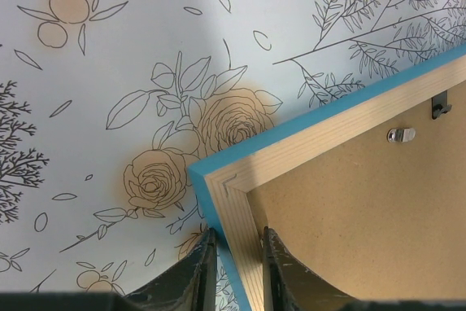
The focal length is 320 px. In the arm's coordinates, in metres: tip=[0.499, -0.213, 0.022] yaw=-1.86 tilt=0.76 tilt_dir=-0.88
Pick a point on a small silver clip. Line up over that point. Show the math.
Small silver clip: at (400, 134)
Where the gripper would land: (239, 238)
Error right in the picture ≈ 0.100 m
Error up in the picture ≈ 0.045 m
Picture right, in the arm's axes = (cos(yaw), sin(yaw)) = (cos(-1.86), sin(-1.86)) = (-0.285, -0.958)
Picture up, in the arm's axes = (-sin(yaw), cos(yaw)) = (0.958, -0.285)
Move = error right × picture right + error up × picture up = 0.100 × (-0.285, -0.958) + 0.045 × (0.958, -0.285) = (0.015, -0.109) m
Target = tip + move = (0.499, -0.213) + (0.015, -0.109) = (0.514, -0.322) m
Length of the move = √(0.015² + (-0.109)²) = 0.110 m
Lined up before moving (within 0.02 m)? 0.110 ≥ 0.02, so no
